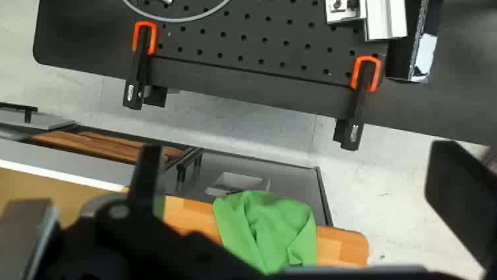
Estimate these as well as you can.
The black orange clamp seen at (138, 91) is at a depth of 59.8 cm.
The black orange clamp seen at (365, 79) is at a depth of 55.0 cm.
